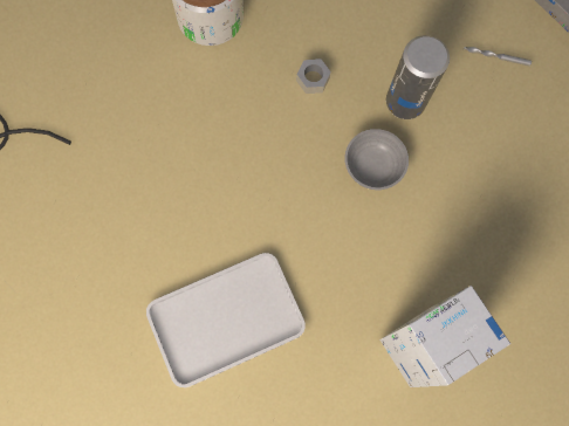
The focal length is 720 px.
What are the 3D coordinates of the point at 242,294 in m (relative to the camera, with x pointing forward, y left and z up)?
(0.872, 0.050, -0.098)

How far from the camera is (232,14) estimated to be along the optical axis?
2.950 feet

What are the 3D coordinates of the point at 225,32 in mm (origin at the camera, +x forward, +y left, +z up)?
(926, 76, 233)

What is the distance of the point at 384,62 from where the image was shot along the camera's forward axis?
37.58 inches

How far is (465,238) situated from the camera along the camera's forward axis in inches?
35.35

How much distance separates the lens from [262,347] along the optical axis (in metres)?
0.857

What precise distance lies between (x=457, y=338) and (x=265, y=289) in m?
0.269

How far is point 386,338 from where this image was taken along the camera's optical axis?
0.820 metres

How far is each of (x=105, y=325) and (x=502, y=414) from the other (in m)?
0.481

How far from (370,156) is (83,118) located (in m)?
0.371

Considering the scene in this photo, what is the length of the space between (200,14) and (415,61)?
265 millimetres

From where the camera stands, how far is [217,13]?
2.868 ft

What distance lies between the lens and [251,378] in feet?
2.791

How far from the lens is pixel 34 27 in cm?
95.7

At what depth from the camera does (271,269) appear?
0.880 m

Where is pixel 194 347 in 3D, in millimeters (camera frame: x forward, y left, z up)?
(855, 106, -159)
